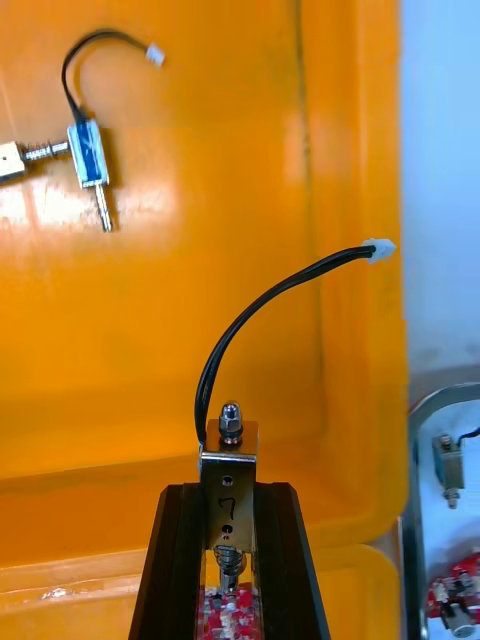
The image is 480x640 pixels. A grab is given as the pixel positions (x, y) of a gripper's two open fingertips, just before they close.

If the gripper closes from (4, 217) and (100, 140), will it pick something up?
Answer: No

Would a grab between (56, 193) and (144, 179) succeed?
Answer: Yes

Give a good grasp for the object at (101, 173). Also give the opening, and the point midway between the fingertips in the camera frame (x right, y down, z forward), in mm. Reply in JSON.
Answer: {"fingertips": [[59, 168], [130, 157]], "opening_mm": 38, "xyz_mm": [-70, -76, 203]}

